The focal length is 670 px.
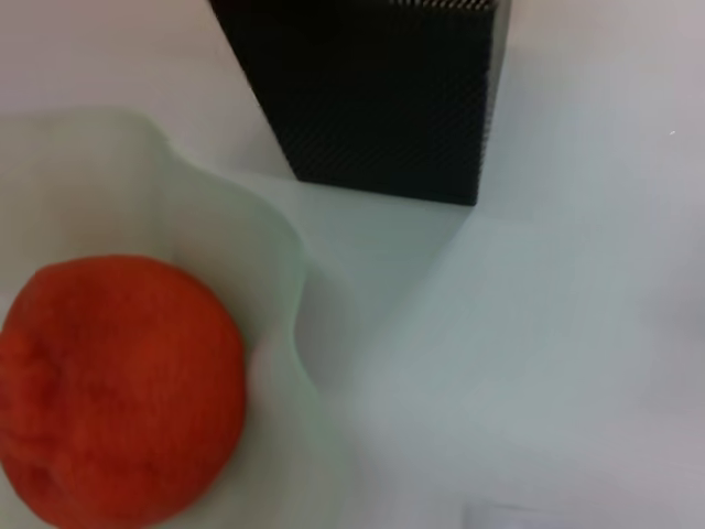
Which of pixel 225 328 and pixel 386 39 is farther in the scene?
pixel 225 328

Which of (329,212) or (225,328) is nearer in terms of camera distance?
(225,328)

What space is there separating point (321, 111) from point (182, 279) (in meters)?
0.07

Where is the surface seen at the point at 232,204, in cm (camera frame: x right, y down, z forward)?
(-3.4, -1.9, 20.5)

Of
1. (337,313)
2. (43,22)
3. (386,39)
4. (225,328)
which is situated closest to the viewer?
(386,39)

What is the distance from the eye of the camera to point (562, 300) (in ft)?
0.76

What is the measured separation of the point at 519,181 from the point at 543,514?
0.12 metres

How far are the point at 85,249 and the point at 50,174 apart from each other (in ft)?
0.10

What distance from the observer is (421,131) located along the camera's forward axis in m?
0.20

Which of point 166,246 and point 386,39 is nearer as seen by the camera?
point 386,39

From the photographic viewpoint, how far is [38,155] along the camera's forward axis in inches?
9.09

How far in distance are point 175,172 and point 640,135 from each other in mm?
165

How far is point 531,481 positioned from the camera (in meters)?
0.21

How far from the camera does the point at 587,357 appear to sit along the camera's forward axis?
0.22 m

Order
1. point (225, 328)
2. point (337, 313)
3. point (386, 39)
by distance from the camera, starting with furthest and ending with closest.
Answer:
point (337, 313) → point (225, 328) → point (386, 39)

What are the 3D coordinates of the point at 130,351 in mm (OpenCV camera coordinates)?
(-61, 24, 191)

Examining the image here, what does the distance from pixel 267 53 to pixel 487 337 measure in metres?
0.12

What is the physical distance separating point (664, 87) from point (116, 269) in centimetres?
20.5

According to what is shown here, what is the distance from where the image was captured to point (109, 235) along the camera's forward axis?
0.24 meters

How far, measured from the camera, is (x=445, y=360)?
231 millimetres

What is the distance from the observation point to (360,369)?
23.4 centimetres

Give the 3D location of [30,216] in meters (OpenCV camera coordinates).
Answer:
(-0.113, -0.018, 0.243)

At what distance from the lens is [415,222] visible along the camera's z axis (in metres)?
0.25
